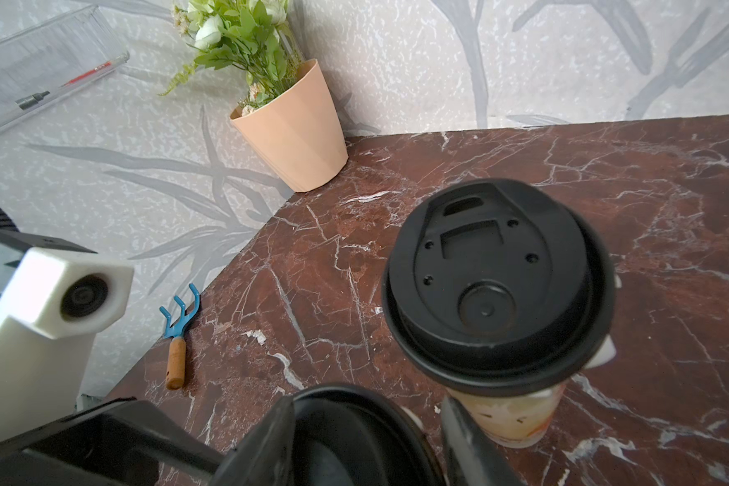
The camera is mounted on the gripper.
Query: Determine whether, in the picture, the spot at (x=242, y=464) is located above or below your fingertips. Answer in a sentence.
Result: In the picture, the spot at (x=242, y=464) is below the fingertips.
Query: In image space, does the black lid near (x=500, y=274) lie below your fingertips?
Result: No.
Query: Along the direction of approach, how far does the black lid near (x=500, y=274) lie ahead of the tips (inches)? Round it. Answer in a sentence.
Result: I'd say 1 inch.
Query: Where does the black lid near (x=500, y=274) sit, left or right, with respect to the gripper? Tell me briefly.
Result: Going by the photo, right.
